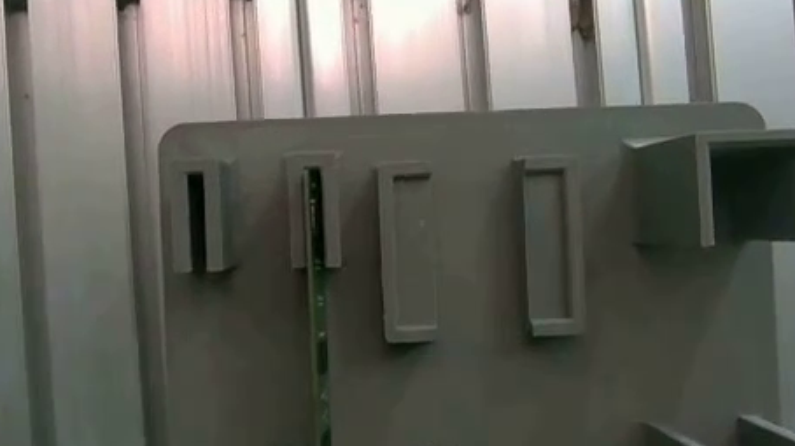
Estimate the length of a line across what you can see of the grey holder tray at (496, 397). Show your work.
Actual span ≈ 21.3 cm
Opposite edges: (151, 377), (774, 352)
Apparent span = √((774 - 151)² + (377 - 352)²) = 624 px
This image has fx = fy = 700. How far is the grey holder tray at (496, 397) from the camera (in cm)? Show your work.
Distance from the camera = focal length × actual span / apparent span = 700 × 21.3 / 624 = 23.9 cm
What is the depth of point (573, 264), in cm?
22.3
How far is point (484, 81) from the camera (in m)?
0.244
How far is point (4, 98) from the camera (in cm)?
24.4
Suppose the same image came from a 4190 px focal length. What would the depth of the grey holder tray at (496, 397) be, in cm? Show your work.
Distance from the camera = focal length × actual span / apparent span = 4190 × 21.3 / 624 = 143.0 cm
